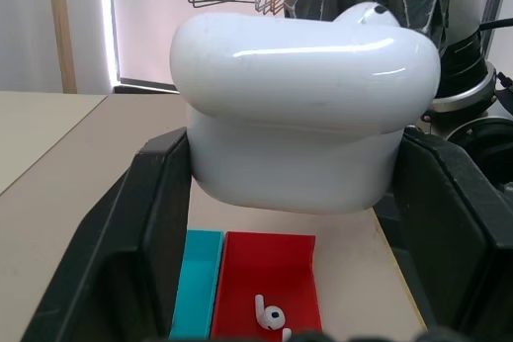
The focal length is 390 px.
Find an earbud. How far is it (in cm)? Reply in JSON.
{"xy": [269, 316], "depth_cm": 26.2}
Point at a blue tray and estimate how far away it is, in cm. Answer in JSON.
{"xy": [195, 300], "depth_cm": 28.3}
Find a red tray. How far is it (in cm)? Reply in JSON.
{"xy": [287, 284], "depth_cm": 29.8}
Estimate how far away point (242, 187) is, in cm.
9.6
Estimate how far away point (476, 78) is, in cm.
29.1
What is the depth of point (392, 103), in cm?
7.1
